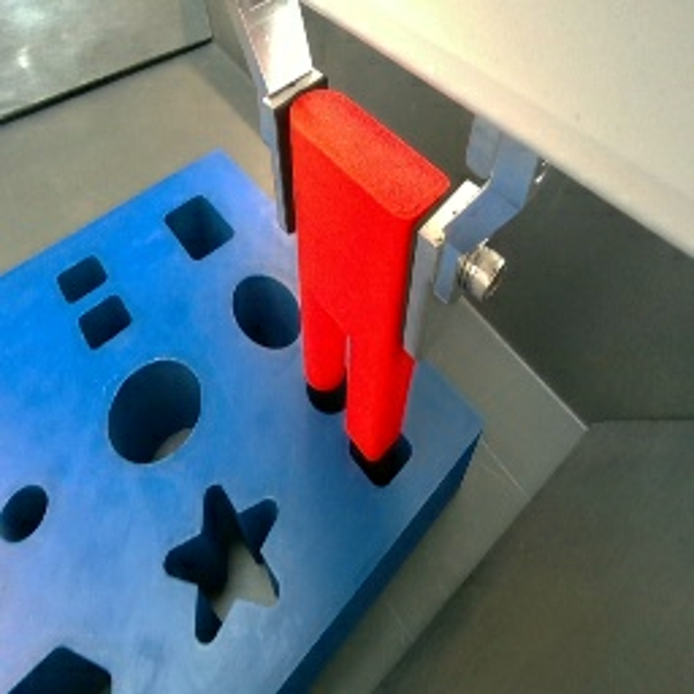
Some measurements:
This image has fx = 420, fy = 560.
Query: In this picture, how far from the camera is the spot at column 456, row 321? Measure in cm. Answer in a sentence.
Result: The spot at column 456, row 321 sits 28.6 cm from the camera.
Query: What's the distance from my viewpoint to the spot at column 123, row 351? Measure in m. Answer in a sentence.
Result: From the viewpoint of this photo, the spot at column 123, row 351 is 0.212 m away.
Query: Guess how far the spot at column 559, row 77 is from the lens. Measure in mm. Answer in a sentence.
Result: Seen from the camera, the spot at column 559, row 77 lies at a depth of 66 mm.
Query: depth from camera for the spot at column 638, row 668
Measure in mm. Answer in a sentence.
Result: From the viewpoint of this photo, the spot at column 638, row 668 is 132 mm away.
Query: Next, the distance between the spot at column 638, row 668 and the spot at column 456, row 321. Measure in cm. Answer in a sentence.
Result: Between the spot at column 638, row 668 and the spot at column 456, row 321, the distance is 17.9 cm.
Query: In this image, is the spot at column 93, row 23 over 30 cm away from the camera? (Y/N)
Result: Y
